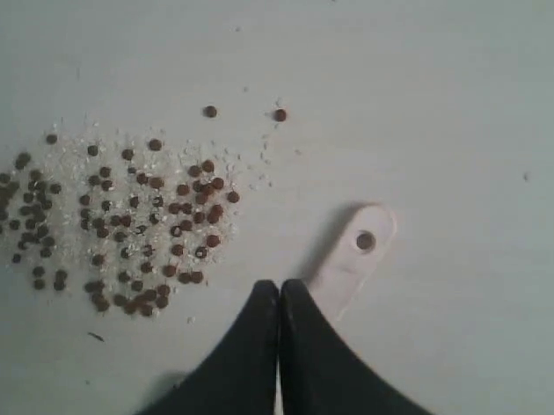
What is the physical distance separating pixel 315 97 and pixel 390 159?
0.203 ft

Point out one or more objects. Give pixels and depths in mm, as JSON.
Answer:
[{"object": "handle", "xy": [353, 256], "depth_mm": 252}, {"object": "beans", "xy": [152, 219], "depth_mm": 300}]

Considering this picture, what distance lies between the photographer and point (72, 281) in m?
0.320

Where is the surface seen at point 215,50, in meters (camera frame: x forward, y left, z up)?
(0.294, 0.042, 0.108)

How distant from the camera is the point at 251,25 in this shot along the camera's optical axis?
0.287 m

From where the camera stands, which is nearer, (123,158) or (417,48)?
(417,48)

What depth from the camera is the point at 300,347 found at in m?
0.084

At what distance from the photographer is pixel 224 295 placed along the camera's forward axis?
11.23 inches

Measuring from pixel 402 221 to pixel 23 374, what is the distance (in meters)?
0.295

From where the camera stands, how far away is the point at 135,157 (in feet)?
1.014

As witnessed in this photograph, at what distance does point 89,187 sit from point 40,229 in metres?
0.050

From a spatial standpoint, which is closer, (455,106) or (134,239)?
(455,106)

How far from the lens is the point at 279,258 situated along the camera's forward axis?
10.85 inches

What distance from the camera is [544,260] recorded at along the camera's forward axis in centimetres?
23.2

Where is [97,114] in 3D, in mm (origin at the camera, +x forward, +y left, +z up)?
(321, 133, 69)

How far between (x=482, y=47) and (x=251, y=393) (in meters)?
0.245

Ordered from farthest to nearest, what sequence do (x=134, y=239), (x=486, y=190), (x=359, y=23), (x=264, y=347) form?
(x=134, y=239) → (x=359, y=23) → (x=486, y=190) → (x=264, y=347)

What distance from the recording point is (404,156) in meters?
0.255
